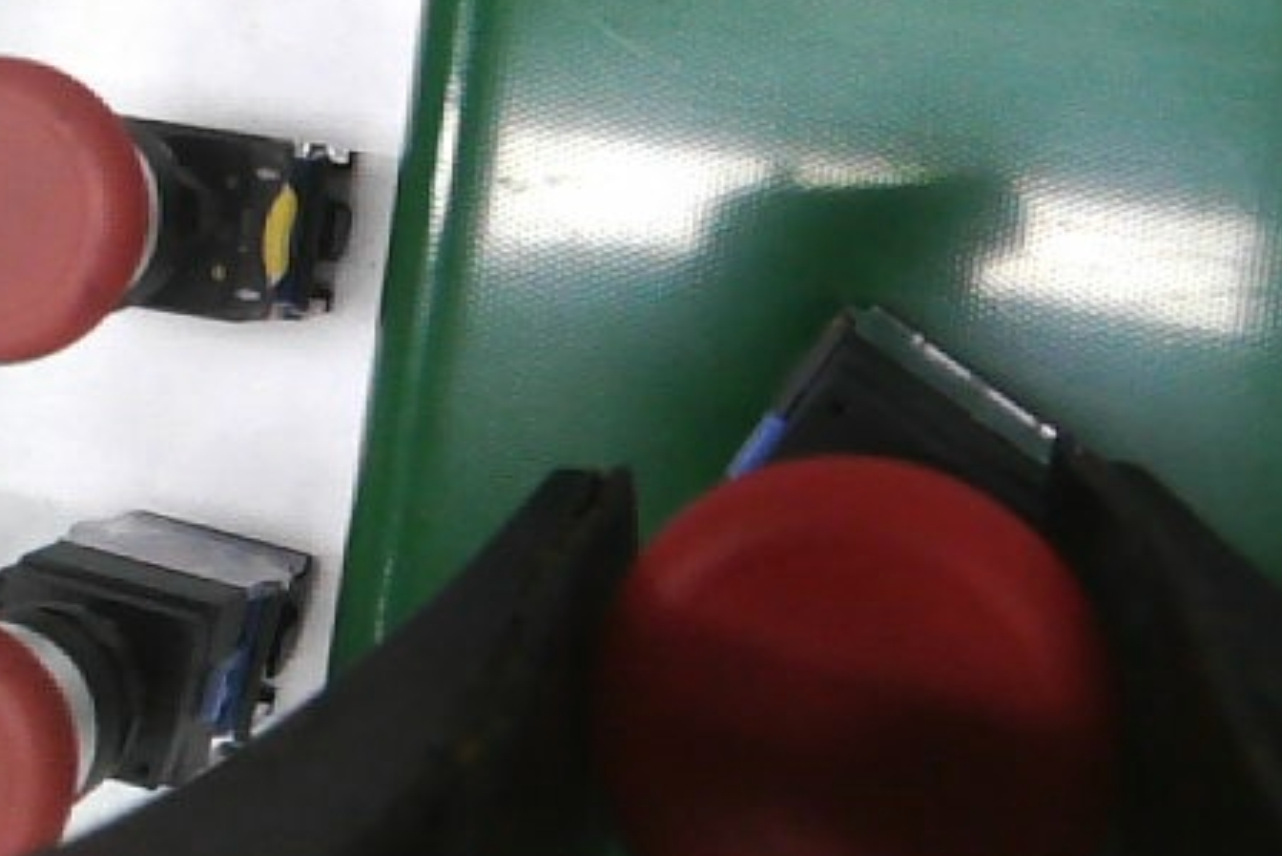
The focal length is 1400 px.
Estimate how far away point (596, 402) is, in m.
0.175
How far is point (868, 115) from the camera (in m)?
0.173
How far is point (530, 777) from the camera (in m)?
0.088
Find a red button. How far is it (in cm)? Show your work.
Position in the image: (854, 702)
Edge pixels: (619, 823), (1087, 601)
Apparent span = sqrt((1087 - 619)**2 + (823 - 601)**2) = 518 px
Physical span ~ 3.8 cm
Depth = focal length * physical span / apparent span = 1400 * 3.8 / 518 = 10.3 cm
